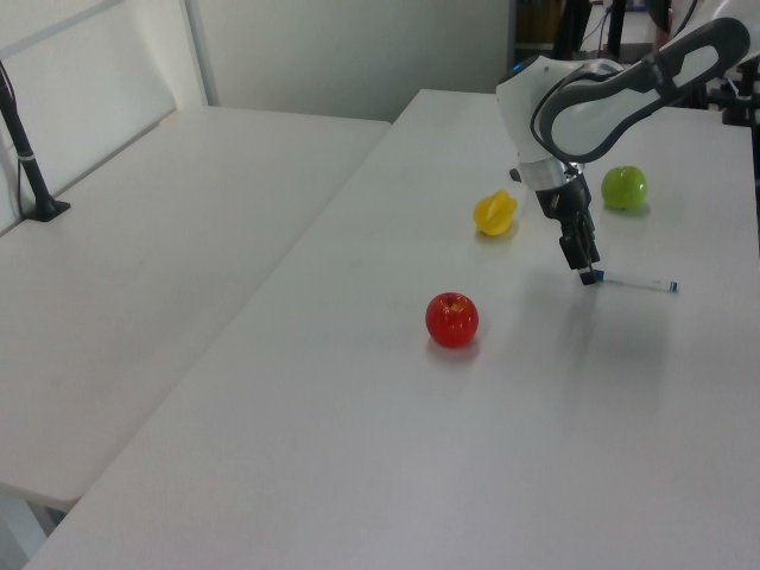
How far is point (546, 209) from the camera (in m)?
1.100
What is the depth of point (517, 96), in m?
1.008
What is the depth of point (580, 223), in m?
1.106
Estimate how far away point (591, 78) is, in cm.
93.6
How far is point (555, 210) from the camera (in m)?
1.088
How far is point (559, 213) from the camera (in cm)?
108.6
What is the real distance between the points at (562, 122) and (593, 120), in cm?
3.8
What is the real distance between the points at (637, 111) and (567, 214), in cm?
22.8
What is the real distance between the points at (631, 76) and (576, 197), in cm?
23.7
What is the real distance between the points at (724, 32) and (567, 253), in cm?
37.4
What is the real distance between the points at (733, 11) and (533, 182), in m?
0.345
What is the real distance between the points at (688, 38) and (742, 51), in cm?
6.2
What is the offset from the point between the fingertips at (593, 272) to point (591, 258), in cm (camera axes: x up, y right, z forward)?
2.4, 0.5, 2.2
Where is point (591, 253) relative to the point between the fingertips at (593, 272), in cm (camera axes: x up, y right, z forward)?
3.1, 0.3, 1.8
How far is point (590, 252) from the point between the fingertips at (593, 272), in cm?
3.7
